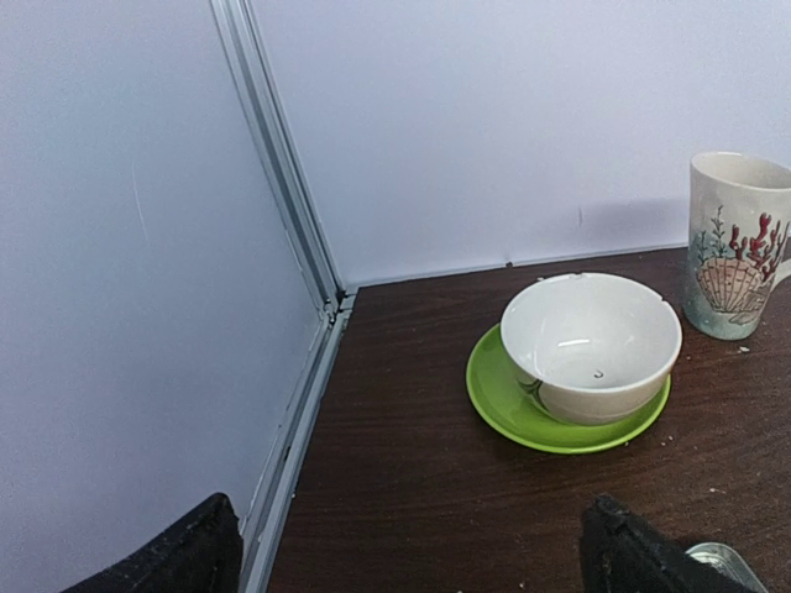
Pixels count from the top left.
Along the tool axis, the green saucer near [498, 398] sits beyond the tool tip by 173 millimeters.
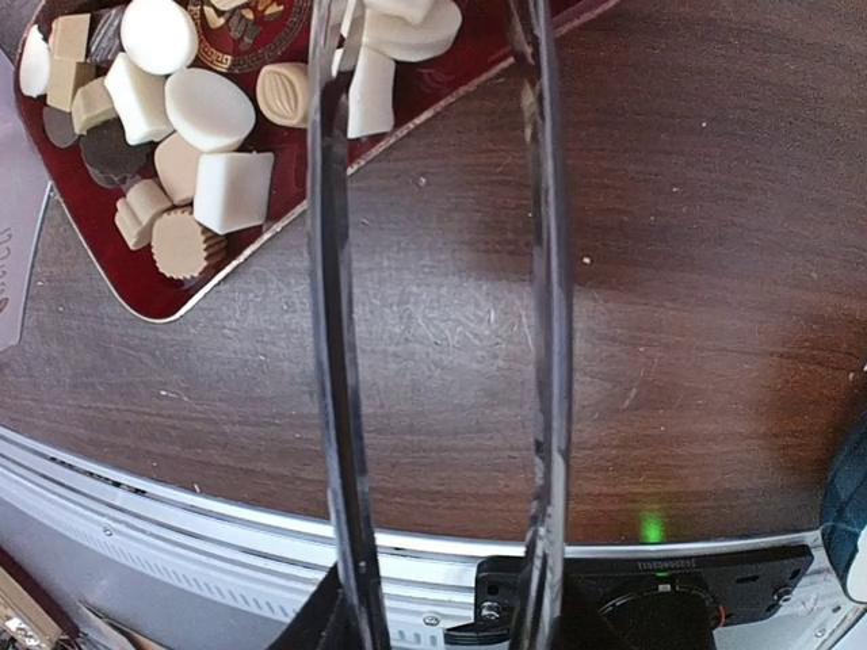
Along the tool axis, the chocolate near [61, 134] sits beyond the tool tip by 105 millimeters.
